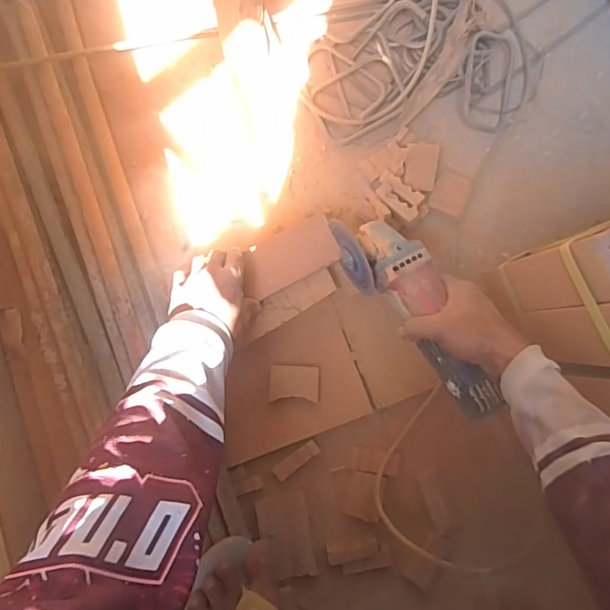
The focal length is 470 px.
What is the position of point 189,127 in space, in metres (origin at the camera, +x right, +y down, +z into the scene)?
(-0.164, -0.253, 0.653)

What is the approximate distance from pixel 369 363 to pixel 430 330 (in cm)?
14.4

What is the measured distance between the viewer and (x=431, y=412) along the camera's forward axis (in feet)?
2.081

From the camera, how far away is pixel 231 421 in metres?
0.615

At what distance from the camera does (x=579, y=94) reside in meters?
0.687

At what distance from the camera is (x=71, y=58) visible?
24.48 inches

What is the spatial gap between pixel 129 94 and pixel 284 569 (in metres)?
0.654

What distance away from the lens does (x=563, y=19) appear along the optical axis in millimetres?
700

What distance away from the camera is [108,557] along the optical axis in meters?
0.292

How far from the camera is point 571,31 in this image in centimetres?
70.2

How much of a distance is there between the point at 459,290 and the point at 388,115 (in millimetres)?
287

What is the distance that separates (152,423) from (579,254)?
0.411 meters

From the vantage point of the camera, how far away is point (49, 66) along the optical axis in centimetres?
60.5

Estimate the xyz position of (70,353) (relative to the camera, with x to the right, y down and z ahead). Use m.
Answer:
(-0.282, 0.058, 0.568)

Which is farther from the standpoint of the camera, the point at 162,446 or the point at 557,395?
the point at 557,395

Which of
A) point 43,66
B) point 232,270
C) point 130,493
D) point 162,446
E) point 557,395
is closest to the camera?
point 130,493

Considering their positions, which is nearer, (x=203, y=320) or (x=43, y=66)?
(x=203, y=320)

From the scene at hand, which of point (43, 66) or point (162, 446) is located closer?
point (162, 446)

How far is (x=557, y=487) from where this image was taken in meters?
0.411

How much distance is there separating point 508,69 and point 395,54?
17.1 centimetres

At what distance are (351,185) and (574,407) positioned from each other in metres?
0.388

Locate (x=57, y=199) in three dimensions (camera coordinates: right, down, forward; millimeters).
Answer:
(-319, -137, 592)

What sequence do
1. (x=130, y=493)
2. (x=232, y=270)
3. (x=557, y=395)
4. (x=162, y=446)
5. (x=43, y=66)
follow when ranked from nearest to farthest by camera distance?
1. (x=130, y=493)
2. (x=162, y=446)
3. (x=557, y=395)
4. (x=232, y=270)
5. (x=43, y=66)
